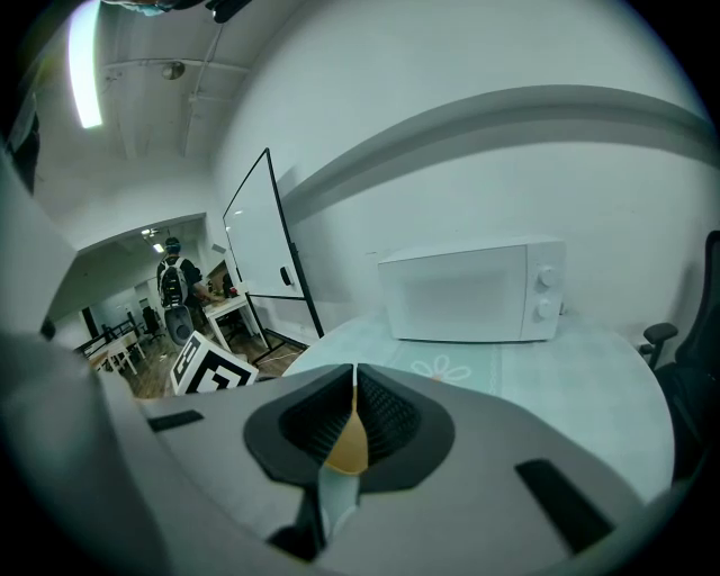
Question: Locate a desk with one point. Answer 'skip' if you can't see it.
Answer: (228, 306)

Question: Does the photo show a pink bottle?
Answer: nope

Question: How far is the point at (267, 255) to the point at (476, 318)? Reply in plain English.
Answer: Just about 45.8 inches.

